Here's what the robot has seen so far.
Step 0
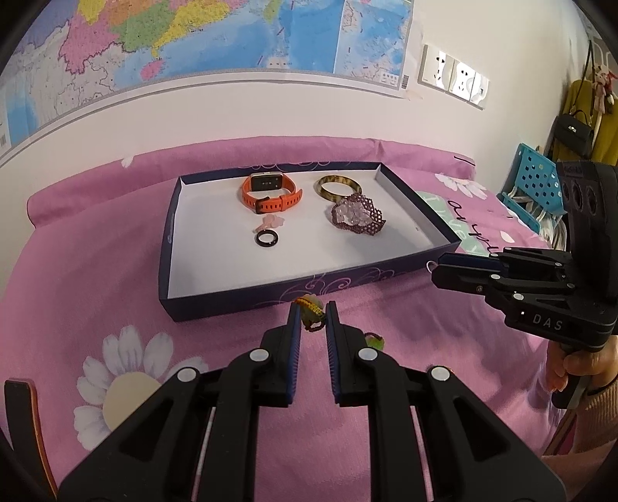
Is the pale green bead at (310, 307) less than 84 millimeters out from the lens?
no
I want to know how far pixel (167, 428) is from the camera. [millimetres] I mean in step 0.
41 millimeters
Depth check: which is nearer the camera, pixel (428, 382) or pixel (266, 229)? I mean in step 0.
pixel (428, 382)
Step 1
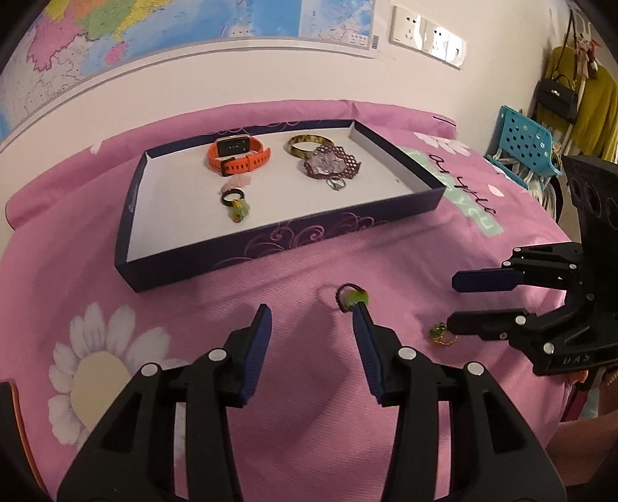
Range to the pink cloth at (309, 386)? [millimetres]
113 millimeters
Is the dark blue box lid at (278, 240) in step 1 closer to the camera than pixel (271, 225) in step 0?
yes
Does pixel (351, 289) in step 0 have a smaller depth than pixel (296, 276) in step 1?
no
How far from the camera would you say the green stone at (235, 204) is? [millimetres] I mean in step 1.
181 millimeters
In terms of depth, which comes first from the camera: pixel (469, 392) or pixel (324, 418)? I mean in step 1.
pixel (469, 392)
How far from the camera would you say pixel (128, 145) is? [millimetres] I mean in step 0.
261 millimeters
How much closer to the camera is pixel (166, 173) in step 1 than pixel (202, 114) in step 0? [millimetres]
54 millimeters
